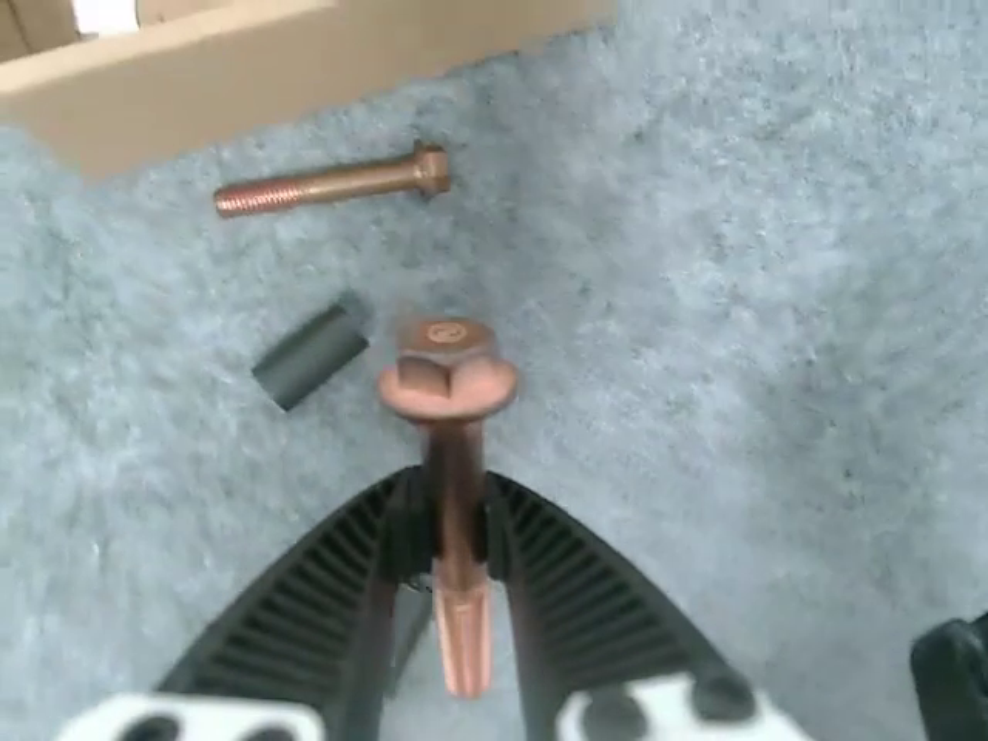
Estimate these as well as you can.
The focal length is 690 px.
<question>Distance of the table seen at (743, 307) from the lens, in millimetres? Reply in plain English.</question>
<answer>In camera coordinates, the table seen at (743, 307) has a depth of 268 mm.</answer>
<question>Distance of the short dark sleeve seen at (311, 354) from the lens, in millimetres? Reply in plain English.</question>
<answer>In camera coordinates, the short dark sleeve seen at (311, 354) has a depth of 215 mm.</answer>
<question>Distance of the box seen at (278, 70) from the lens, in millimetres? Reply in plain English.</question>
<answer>In camera coordinates, the box seen at (278, 70) has a depth of 190 mm.</answer>
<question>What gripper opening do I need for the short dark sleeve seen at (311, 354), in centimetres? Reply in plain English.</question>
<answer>Width-wise, the short dark sleeve seen at (311, 354) comes in at 1.8 cm.</answer>
